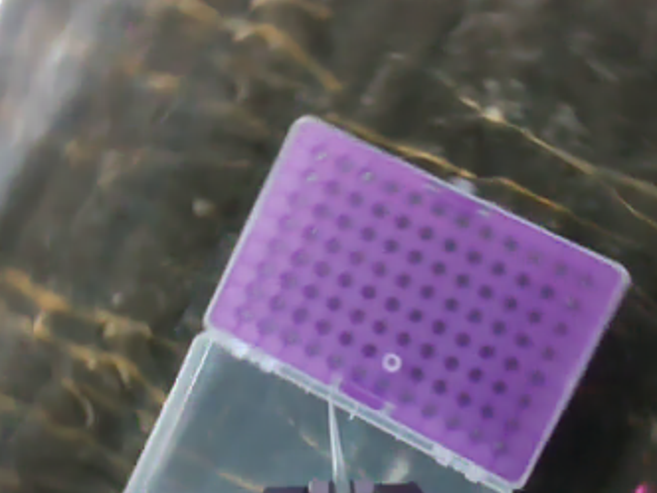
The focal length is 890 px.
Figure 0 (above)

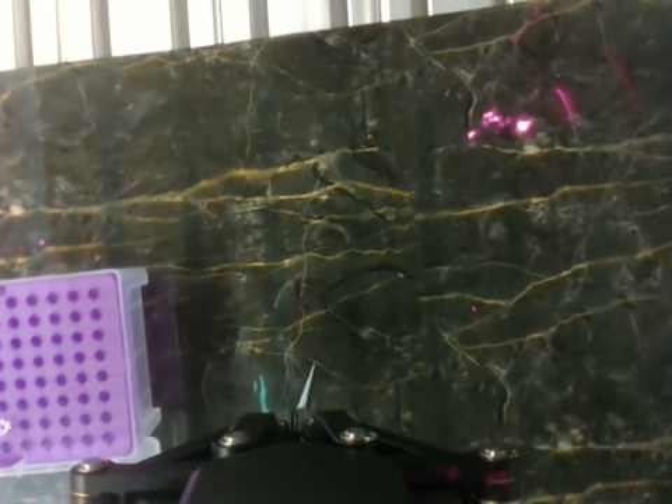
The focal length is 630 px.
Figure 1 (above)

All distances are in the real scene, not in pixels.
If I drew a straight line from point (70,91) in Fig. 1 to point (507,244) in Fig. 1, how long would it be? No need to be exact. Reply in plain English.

Between point (70,91) in Fig. 1 and point (507,244) in Fig. 1, the distance is 23 centimetres.

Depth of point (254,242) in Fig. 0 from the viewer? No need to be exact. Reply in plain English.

Point (254,242) in Fig. 0 is at a depth of 31 centimetres.

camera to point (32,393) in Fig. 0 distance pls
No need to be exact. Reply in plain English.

Looking through the camera, point (32,393) in Fig. 0 is about 37 centimetres away.

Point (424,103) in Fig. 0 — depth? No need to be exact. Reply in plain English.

Point (424,103) in Fig. 0 has a depth from the camera of 35 centimetres.

